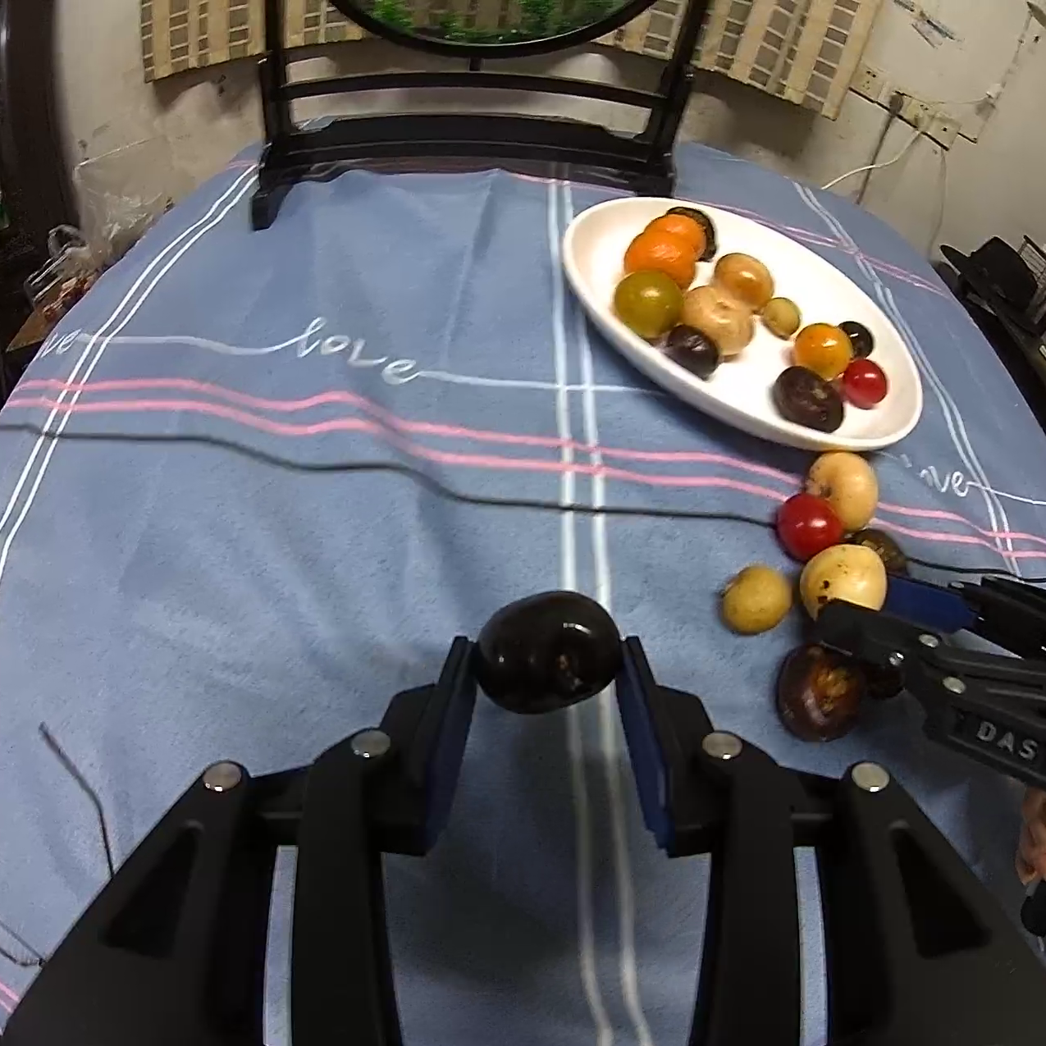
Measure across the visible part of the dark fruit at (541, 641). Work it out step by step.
True size ~ 2.8 cm
Opposite edges: (527, 596), (564, 708)
Apparent size = sqrt((564 - 527)**2 + (708 - 596)**2) = 118 px
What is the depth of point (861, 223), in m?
0.46
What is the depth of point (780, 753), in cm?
17.0
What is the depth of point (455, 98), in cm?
75.8
